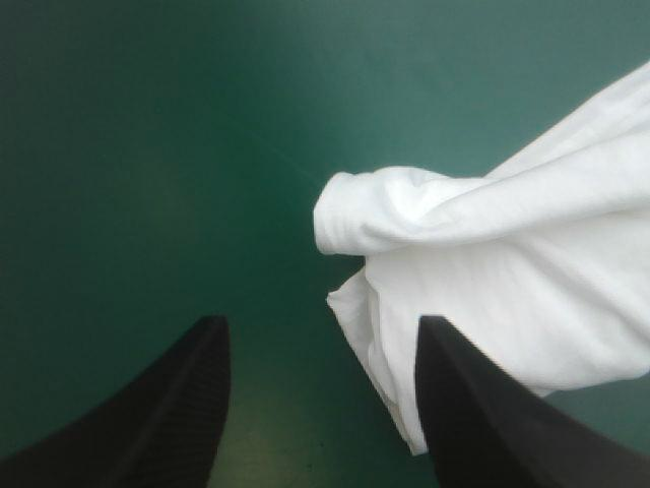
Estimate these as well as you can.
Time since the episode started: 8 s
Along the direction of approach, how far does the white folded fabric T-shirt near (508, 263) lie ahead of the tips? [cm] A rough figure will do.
14 cm
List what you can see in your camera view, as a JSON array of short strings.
["white cloth", "dark green surface", "two black gripper fingers"]
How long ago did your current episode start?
8 seconds ago
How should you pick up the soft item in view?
Pinch an edge or fold, then lift gently.
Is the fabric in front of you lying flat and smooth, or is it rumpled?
It is rumpled, with loose folds and creases.
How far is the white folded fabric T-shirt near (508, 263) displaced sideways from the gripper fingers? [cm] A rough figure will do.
10 cm to the right
